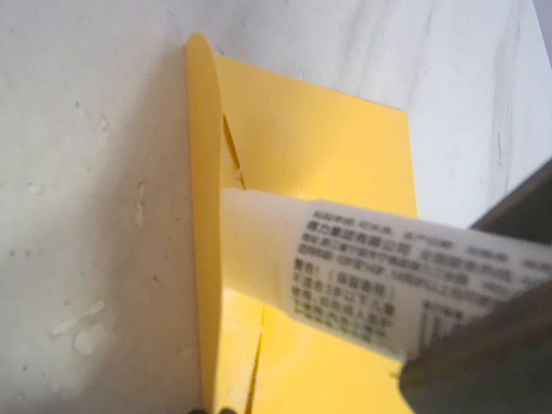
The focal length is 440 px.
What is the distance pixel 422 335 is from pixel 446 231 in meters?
0.017

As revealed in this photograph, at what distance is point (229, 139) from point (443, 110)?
0.146 meters

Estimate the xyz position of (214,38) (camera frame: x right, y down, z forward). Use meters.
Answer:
(-0.017, -0.042, 0.115)

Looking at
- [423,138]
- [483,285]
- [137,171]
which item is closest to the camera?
[483,285]

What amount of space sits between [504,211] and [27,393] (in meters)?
0.088

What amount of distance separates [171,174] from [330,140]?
0.064 meters

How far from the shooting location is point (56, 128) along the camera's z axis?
3.18 inches

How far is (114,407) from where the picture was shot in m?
0.087

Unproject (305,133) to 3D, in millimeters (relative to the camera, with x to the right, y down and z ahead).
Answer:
(8, -22, 139)

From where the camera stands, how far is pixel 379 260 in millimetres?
81

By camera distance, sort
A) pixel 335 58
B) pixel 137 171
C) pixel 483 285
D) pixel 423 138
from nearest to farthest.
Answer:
1. pixel 483 285
2. pixel 137 171
3. pixel 335 58
4. pixel 423 138

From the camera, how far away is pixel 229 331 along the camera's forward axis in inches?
4.25

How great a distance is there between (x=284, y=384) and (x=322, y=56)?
98mm

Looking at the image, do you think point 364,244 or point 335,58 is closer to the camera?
point 364,244

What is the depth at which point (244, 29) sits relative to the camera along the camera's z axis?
0.125m

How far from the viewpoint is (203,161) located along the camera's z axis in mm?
105

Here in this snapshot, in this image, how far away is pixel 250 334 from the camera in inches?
4.47

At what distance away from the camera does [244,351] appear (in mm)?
112

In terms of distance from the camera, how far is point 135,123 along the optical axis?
95mm

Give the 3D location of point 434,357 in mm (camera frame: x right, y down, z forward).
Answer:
(22, 20, 69)

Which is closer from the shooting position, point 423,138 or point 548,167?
point 548,167

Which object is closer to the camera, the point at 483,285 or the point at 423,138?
the point at 483,285
